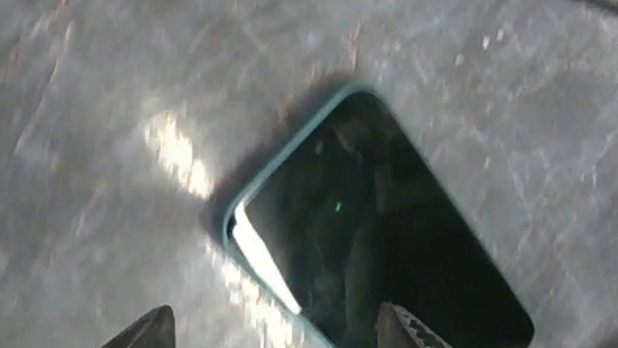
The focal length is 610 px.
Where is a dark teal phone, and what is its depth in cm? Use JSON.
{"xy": [347, 228], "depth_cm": 21.2}
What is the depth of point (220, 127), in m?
0.186
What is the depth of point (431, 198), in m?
0.224
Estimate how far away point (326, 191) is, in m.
0.204
